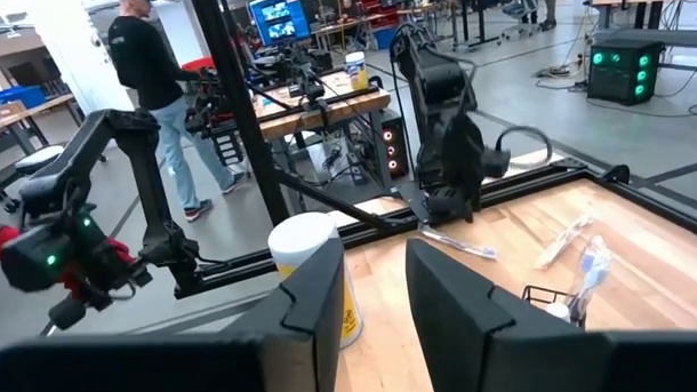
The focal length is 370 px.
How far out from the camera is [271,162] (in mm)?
739

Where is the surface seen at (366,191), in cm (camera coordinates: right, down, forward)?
(11.8, -3.2, 251.3)

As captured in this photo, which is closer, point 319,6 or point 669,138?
point 669,138

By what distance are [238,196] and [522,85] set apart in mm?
3406

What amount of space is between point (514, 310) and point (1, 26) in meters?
6.44

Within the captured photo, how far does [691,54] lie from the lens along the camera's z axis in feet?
10.69

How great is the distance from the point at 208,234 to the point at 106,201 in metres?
1.71

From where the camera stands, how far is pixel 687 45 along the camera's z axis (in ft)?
9.23

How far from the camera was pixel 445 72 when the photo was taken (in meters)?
0.57

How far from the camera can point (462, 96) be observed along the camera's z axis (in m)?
0.57

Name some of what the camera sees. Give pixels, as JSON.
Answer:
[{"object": "caddy", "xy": [552, 300]}, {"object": "person", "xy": [151, 69]}]

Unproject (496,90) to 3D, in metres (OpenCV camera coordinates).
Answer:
(1.733, -1.233, 4.337)

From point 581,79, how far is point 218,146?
3833 millimetres

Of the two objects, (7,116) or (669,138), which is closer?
(669,138)

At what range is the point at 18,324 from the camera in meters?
2.33

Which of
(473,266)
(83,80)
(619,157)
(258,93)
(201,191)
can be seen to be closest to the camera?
(473,266)

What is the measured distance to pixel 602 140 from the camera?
2802 millimetres

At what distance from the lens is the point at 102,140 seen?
0.68 metres
